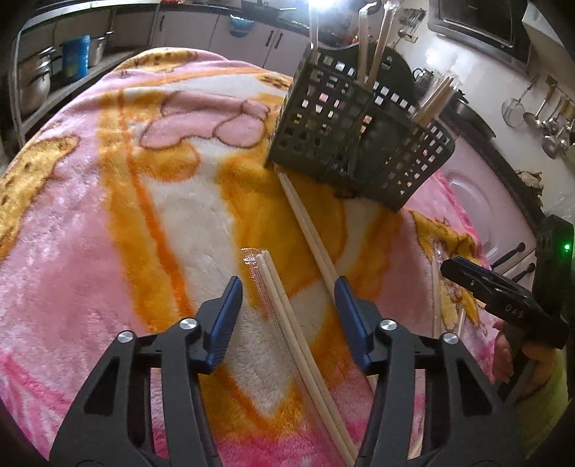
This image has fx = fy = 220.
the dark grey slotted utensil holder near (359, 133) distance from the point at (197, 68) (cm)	36.5
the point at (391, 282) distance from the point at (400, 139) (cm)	13.4
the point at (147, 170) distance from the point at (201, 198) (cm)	5.6
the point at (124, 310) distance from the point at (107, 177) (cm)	10.9
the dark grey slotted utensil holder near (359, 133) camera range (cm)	18.2
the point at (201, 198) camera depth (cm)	15.6
